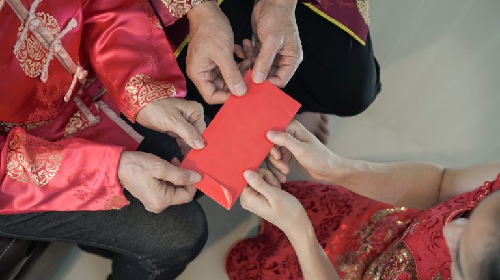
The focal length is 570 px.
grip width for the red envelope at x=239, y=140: 83 mm
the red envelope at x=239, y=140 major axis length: 165 mm
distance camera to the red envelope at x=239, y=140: 733 mm
